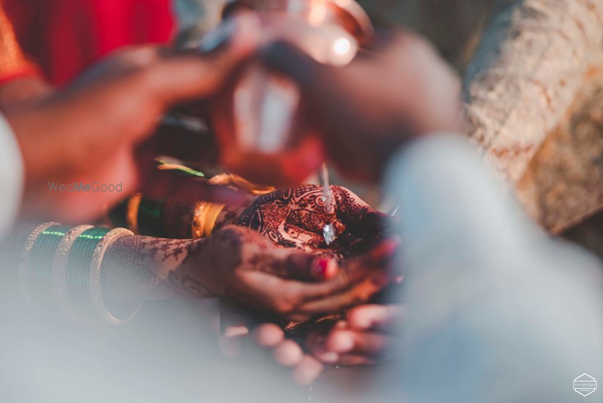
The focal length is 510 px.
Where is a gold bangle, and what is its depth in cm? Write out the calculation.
Position in the image: (97, 278)
Edge pixels: (104, 235), (109, 323)
Span in pixels = √((109 - 104)² + (323 - 235)²) = 88 px
Actual span ≈ 6.4 cm
Depth = focal length · actual span / span in pixels = 510 · 6.4 / 88 = 37.1 cm
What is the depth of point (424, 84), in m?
0.31
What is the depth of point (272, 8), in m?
0.31
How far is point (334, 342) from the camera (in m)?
0.33
